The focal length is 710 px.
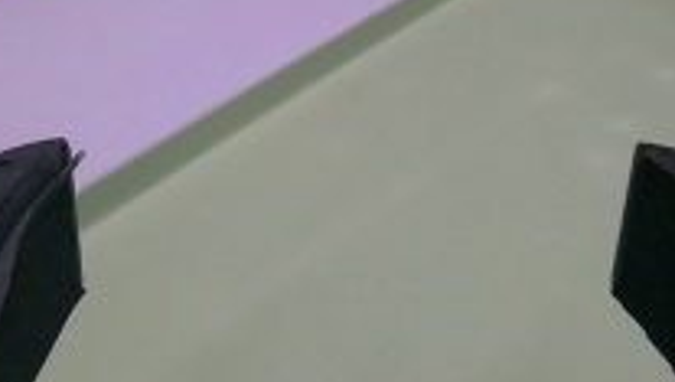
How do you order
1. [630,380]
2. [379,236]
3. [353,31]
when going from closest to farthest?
[630,380]
[379,236]
[353,31]

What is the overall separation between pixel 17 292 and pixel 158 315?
158 millimetres

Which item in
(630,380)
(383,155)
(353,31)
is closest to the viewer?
(630,380)

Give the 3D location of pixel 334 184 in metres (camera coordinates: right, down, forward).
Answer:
(-0.002, -0.003, 0.284)

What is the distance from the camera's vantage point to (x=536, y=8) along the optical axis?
15.67 inches

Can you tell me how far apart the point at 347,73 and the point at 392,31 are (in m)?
0.046

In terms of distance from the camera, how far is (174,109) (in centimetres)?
33.1

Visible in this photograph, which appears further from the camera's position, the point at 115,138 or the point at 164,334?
the point at 115,138

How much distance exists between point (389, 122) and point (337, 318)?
0.114 m

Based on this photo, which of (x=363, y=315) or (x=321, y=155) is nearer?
(x=363, y=315)

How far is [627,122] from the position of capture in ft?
1.025

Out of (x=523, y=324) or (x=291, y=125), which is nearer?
(x=523, y=324)

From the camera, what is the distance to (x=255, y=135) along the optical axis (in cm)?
30.9

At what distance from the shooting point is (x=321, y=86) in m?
0.339

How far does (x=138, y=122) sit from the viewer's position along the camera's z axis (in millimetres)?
323

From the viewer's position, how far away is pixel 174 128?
29.3 centimetres

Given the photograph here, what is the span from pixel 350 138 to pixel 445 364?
11.9 centimetres

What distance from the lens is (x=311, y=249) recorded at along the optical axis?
0.255 metres

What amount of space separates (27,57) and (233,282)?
217mm

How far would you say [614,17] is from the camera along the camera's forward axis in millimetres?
385

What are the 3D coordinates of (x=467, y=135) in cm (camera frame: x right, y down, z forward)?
(5.5, -2.4, 30.7)

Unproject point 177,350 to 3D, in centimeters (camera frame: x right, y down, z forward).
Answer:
(-5.0, 5.0, 22.0)

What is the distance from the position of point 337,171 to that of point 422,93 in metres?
0.070
